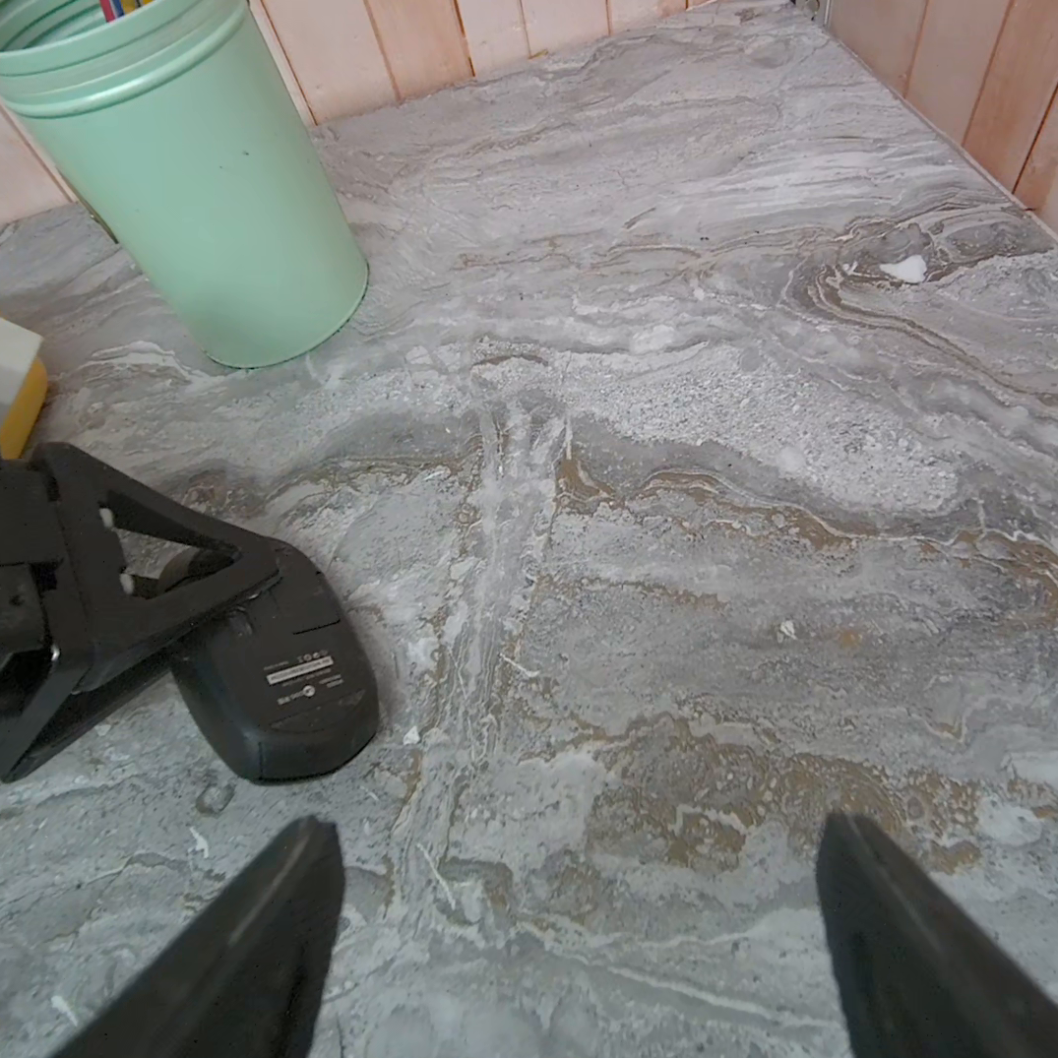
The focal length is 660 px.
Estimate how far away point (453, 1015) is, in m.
0.200
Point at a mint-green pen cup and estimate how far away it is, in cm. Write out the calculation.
Pixel: (154, 102)
Endpoints: (95, 211), (285, 88)
Size in the image = √((285 - 95)² + (211 - 88)²) = 226 px
Physical size ≈ 10.2 cm
Depth = focal length × physical size / size in the image = 660 × 10.2 / 226 = 29.8 cm
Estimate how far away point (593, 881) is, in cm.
21.3
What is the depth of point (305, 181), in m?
0.338
